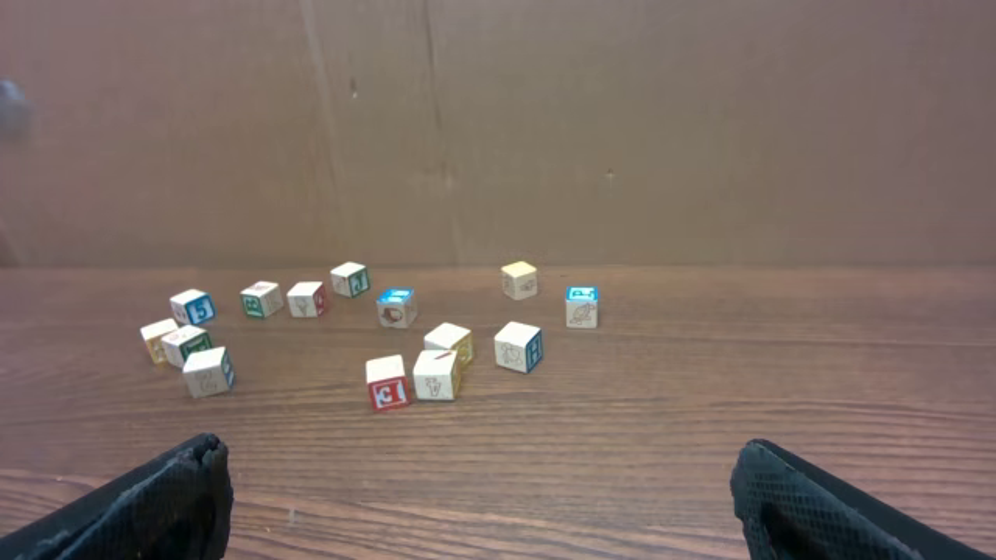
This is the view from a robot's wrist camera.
### Can the hand, opened 0.06 metres, get around the pale wooden cube at [438, 371]?
Yes.

### I'm wondering whether the hammer-print cube at [385, 367] is less wide than 0.06 metres.
Yes.

